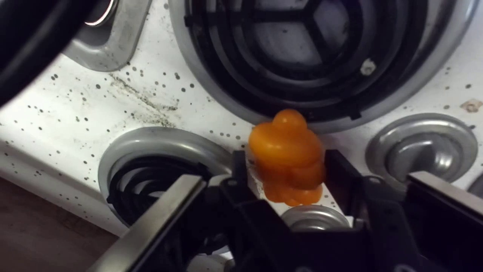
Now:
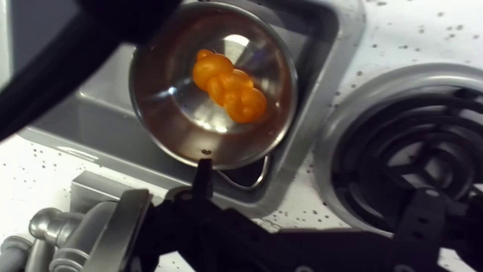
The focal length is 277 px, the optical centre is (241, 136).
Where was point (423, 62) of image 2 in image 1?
out of view
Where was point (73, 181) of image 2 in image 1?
out of view
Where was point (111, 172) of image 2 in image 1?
out of view
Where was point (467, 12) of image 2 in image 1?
out of view
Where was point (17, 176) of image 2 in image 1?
out of view
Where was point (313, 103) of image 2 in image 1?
out of view
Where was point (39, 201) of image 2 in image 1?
out of view
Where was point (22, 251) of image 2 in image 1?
out of view
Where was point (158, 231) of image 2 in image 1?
on the gripper
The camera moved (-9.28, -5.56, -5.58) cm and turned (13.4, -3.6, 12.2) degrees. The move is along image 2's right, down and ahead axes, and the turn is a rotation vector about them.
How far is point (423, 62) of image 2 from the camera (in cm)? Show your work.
Same point in image 1: out of view, so can't triangulate
Depth ~ 17.0 cm
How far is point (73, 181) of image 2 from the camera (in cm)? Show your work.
Same point in image 1: out of view, so can't triangulate
Depth ~ 25.3 cm
